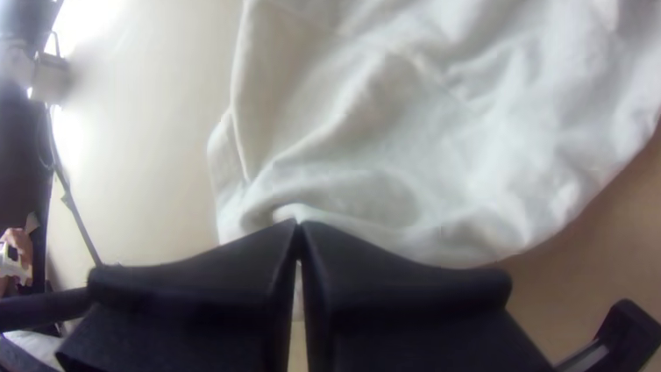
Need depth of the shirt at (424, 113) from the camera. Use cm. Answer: 12.6
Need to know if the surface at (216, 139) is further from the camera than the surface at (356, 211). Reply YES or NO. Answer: YES
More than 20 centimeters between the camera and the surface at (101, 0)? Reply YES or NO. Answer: YES
